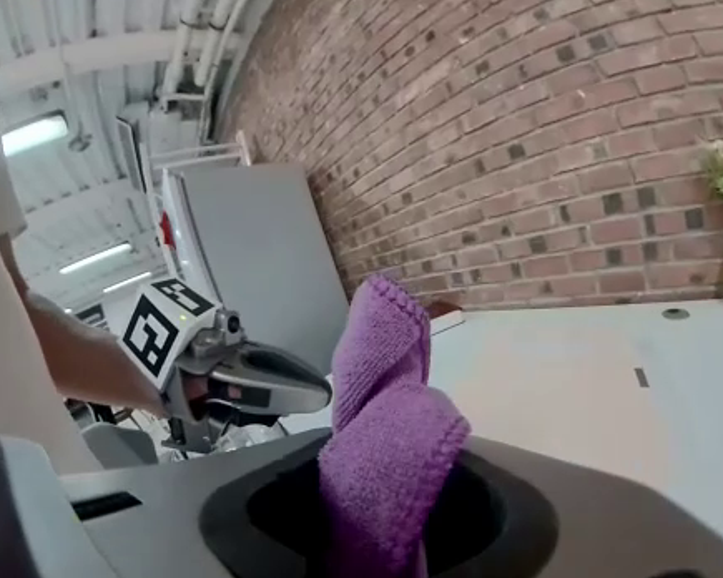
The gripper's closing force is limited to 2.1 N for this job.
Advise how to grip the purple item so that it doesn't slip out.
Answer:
Pinch a thick fold firmly.
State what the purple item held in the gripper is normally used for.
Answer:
It is normally used for wiping or drying surfaces.
What's the distance between the cloth at (384, 447) and point (456, 283)? No need to be exact.
Answer:
approximately 785mm
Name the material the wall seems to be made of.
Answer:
Reddish brick with mortar
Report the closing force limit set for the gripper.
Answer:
The closing force limit is 2.1 N.
